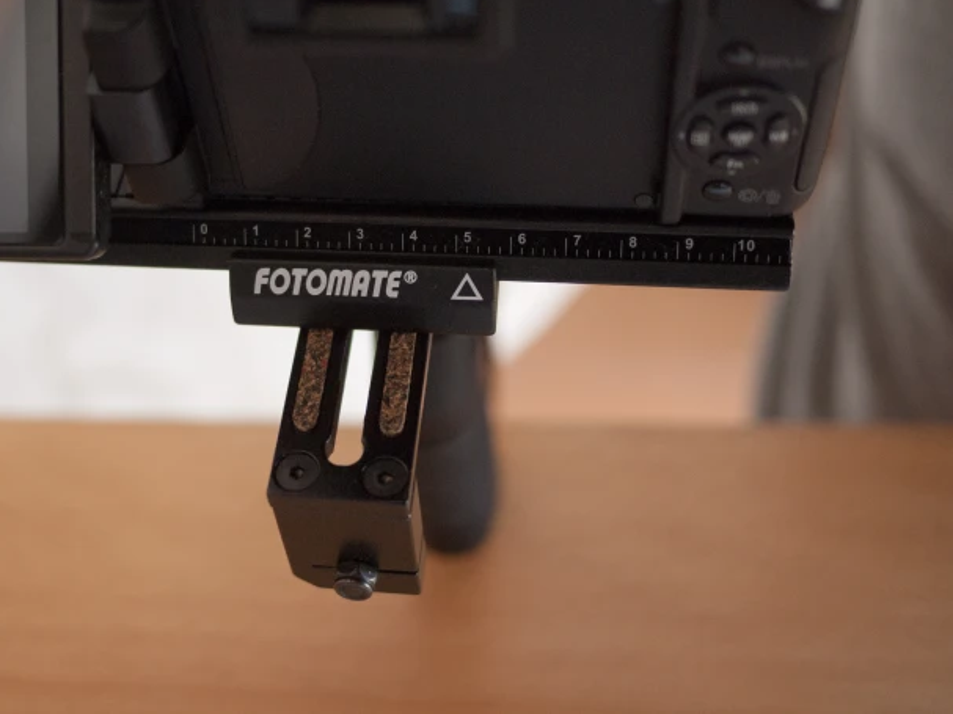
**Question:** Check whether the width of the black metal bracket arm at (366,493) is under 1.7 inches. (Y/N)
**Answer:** Y

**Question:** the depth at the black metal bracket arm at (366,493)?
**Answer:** 11.0 inches

